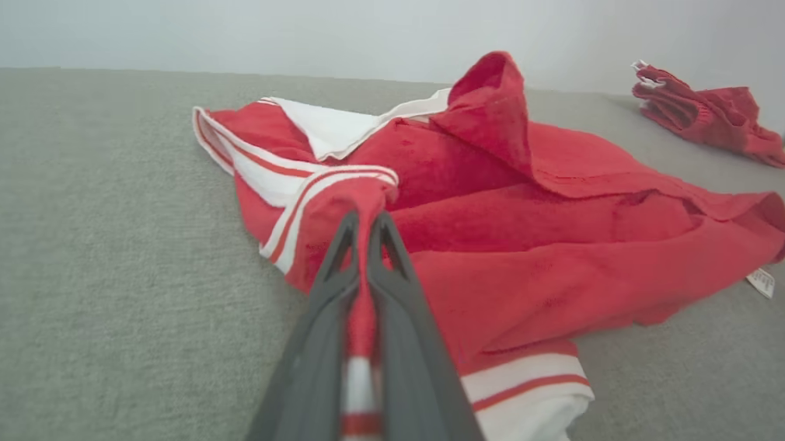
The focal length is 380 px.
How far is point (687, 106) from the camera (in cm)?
41.1
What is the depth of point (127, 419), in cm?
13.0
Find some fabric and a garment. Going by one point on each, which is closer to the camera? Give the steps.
Fabric: pixel (709, 116), depth ≈ 38.8 cm
Garment: pixel (564, 241), depth ≈ 19.5 cm
Depths: 19.5 < 38.8
Answer: garment
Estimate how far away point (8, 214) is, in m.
0.183
